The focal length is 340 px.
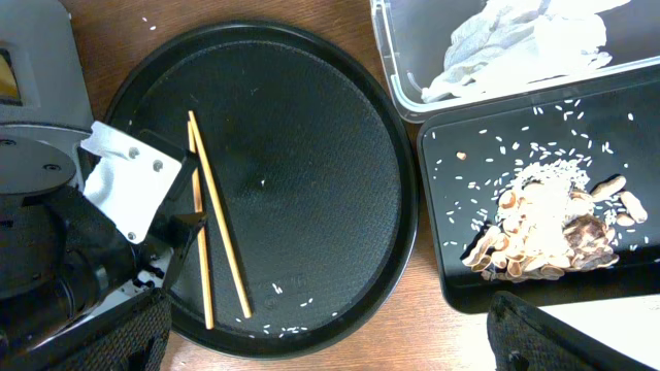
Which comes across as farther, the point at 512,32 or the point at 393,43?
the point at 393,43

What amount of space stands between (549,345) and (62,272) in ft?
0.735

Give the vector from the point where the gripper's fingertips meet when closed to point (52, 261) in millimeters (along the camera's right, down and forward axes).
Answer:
(-139, 4, 73)

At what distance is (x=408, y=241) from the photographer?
0.332m

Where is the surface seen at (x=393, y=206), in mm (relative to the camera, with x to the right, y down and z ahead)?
(68, 23, 344)

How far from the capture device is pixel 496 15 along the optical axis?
29.2 centimetres

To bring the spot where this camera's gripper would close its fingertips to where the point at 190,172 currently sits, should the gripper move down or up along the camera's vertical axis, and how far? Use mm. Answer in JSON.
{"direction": "up", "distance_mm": 44}

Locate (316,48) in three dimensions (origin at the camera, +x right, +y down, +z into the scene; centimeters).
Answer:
(-1.1, -13.5, 33.4)

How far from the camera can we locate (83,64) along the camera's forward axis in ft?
1.287

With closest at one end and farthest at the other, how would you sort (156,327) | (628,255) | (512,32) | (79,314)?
(156,327) < (79,314) < (512,32) < (628,255)

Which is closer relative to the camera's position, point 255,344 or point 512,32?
point 512,32

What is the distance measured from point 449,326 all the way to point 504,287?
71 mm

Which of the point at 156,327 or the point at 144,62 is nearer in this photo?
the point at 156,327

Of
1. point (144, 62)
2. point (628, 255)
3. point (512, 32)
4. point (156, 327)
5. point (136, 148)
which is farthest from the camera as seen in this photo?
point (144, 62)

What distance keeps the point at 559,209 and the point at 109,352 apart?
36.3cm

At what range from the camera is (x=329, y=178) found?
13.87 inches

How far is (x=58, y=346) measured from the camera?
6.1 centimetres

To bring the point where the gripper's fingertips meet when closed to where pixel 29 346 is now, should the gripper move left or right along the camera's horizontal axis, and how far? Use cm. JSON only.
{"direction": "left", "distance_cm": 15.1}

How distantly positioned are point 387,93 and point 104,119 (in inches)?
12.52

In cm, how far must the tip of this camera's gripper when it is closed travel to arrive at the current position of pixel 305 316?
30.3

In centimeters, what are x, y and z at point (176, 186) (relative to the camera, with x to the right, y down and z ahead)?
(-10.9, 0.1, 24.2)

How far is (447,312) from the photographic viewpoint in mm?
350

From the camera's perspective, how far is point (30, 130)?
326 millimetres

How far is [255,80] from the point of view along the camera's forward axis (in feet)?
1.161

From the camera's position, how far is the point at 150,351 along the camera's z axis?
3.34 inches

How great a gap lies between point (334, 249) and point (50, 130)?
0.322m

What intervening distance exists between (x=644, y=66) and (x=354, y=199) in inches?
10.73
